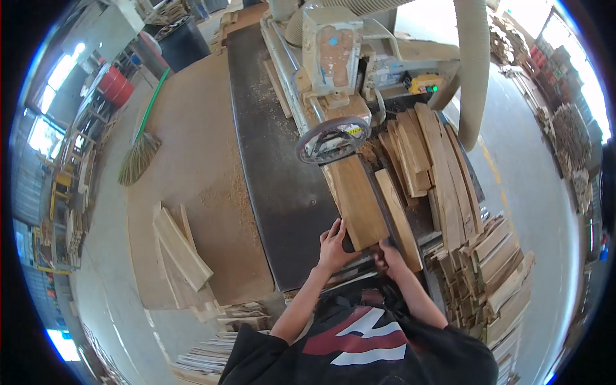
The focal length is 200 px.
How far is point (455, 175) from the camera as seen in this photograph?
52.7 centimetres

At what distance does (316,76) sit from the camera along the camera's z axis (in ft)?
1.49

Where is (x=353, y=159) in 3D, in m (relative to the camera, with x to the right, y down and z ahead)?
(0.134, -0.093, 0.652)

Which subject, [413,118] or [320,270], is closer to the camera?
[320,270]

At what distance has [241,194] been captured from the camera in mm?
697

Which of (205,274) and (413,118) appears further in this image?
(413,118)

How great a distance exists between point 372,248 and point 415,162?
30.2cm

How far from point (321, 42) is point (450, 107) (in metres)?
2.29

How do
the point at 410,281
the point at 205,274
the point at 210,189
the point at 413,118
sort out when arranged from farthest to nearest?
1. the point at 210,189
2. the point at 413,118
3. the point at 205,274
4. the point at 410,281

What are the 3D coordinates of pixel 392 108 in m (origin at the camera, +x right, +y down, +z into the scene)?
(0.333, -0.335, 0.741)

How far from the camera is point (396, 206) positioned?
564 millimetres

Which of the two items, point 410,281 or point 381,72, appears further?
point 381,72

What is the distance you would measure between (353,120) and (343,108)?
0.544 ft

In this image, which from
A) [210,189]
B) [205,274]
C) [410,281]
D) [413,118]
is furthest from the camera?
[210,189]

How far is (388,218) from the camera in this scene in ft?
1.89

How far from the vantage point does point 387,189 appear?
1.913 ft

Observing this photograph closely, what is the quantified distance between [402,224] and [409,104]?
53.6cm

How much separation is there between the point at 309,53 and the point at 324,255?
1.805 ft

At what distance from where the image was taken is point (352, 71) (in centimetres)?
46.1

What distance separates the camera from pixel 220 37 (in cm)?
101.5

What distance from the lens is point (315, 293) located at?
491 millimetres

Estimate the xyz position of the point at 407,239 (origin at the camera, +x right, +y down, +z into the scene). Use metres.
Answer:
(0.283, 0.157, 0.530)

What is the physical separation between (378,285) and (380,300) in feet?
0.24
